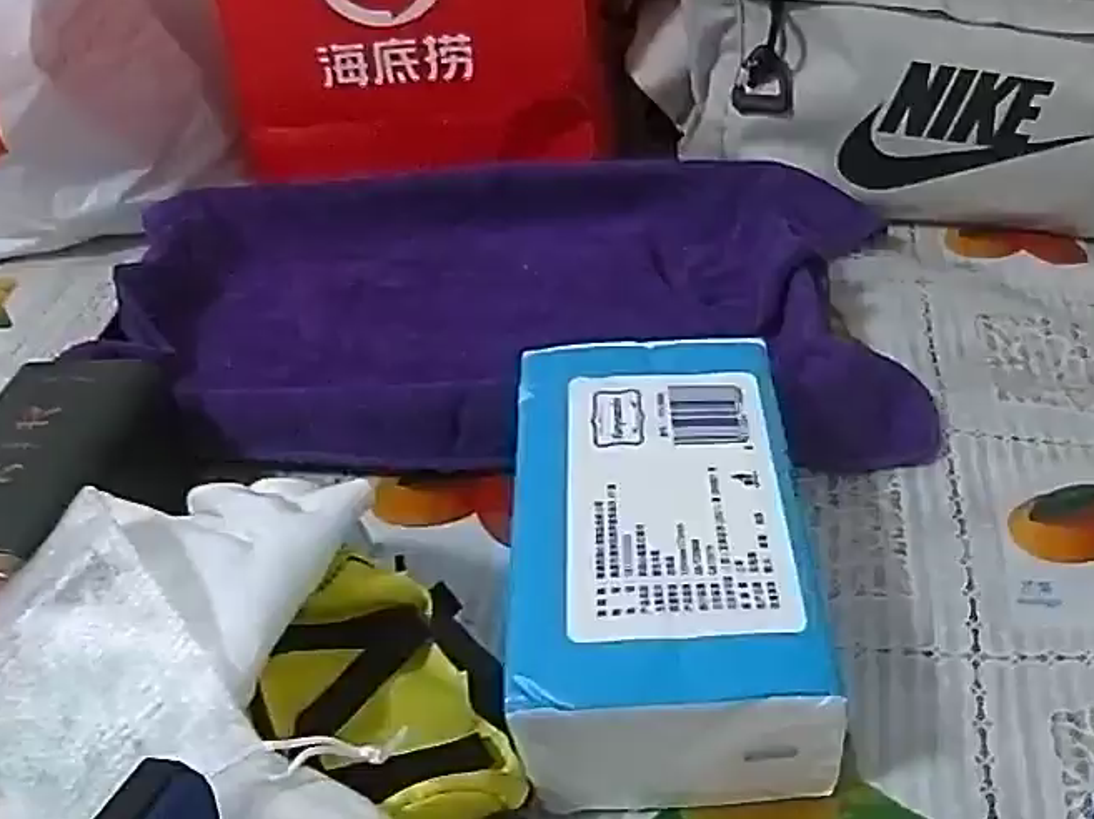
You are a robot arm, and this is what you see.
**Question:** If a camera held a short fixed distance away must tile images to capture a whole object, which of the grey Nike bag near (x=953, y=62) or the blue tissue pack near (x=666, y=610) would need more tiles?
**Answer:** the grey Nike bag

**Question:** If a lidar swept both from the same distance, which of the grey Nike bag near (x=953, y=62) or the blue tissue pack near (x=666, y=610) would it hit with more beams?
**Answer:** the grey Nike bag

**Question:** If you stood where the camera is, facing the same way, which way, right or left, would you turn your head to look straight at the purple towel near (x=352, y=325)?
**Answer:** left

